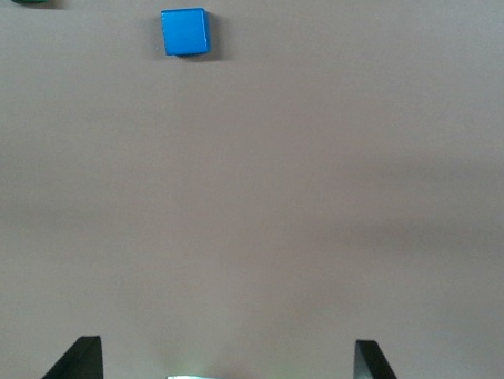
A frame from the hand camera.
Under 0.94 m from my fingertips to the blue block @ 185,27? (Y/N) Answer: Y.
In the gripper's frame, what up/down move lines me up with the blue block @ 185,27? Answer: 0.212 m up.
